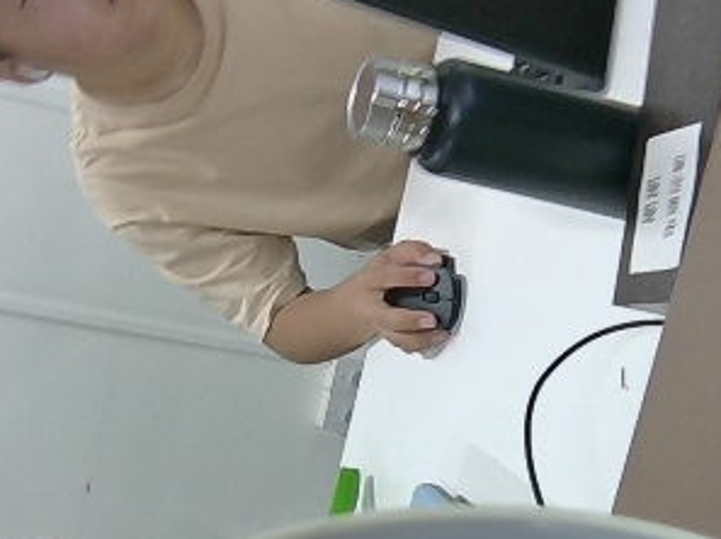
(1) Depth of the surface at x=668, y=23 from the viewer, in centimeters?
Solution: ~64.8 cm
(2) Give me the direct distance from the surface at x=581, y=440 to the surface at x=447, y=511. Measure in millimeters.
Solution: ~639 mm
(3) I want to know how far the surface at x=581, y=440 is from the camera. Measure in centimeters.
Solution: ~77.1 cm
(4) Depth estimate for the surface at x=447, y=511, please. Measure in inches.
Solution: ~6.1 in
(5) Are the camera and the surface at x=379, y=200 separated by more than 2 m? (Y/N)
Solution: N
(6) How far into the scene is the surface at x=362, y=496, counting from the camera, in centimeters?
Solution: ~114.5 cm
